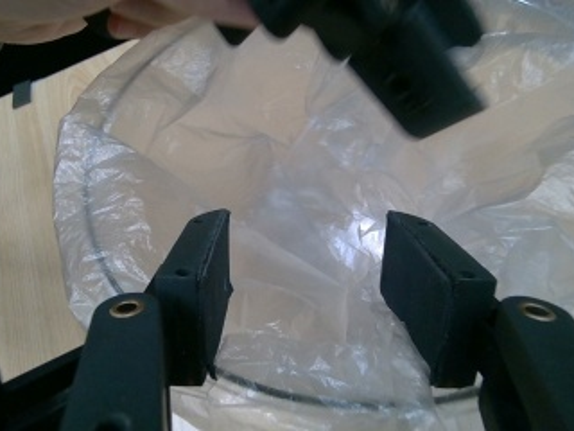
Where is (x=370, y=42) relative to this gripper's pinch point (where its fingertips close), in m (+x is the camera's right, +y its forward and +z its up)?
(0.018, -0.004, 0.055)

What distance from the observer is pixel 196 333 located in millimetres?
70

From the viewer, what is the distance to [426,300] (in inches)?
3.04

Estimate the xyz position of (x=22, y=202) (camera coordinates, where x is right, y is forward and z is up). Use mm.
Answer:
(-238, 340, 12)

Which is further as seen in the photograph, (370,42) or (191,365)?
(370,42)

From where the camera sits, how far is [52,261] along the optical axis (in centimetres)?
30.0

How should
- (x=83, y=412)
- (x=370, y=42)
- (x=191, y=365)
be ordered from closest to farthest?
(x=83, y=412) → (x=191, y=365) → (x=370, y=42)

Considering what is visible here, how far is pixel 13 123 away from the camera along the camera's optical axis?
1.340 feet

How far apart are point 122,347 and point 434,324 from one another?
55 mm

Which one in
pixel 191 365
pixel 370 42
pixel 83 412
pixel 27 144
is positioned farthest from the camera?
pixel 27 144

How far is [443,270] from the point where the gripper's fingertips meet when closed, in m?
0.047

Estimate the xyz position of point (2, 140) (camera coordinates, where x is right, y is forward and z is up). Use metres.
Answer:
(-0.297, 0.394, 0.078)

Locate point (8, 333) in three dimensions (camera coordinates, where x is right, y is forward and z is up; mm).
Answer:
(-199, 269, -84)

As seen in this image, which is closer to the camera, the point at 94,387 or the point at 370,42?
the point at 94,387

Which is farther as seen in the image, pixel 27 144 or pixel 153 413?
pixel 27 144

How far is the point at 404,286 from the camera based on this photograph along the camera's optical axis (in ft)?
0.284

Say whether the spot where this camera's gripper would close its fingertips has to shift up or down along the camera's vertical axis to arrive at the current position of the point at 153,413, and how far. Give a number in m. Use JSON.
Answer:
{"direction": "down", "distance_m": 0.016}

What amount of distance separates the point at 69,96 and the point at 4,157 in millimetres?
96

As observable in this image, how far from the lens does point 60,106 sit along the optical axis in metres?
0.414

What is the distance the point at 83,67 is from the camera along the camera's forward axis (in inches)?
17.82

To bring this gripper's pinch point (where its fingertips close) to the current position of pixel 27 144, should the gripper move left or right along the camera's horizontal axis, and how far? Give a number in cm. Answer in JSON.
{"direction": "left", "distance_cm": 26.8}

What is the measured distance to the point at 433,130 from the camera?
0.129 metres

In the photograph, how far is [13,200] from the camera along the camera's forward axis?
1.125ft

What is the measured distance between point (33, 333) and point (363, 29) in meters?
0.289

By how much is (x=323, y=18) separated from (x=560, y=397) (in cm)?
9.1

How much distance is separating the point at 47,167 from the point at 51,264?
0.113 m
